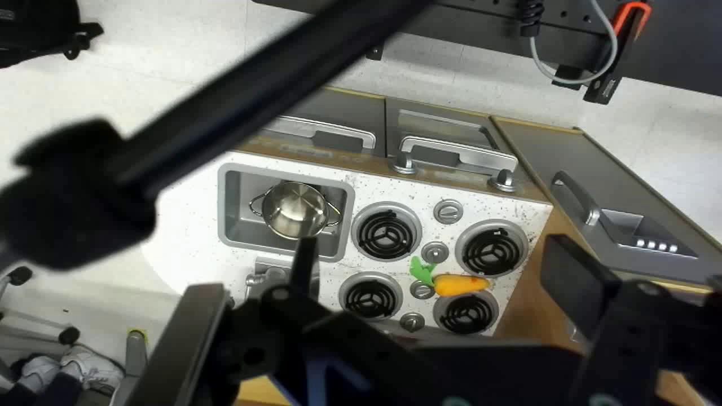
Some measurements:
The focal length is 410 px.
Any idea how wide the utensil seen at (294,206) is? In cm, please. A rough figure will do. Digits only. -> 13
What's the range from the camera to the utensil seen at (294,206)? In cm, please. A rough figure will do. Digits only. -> 78
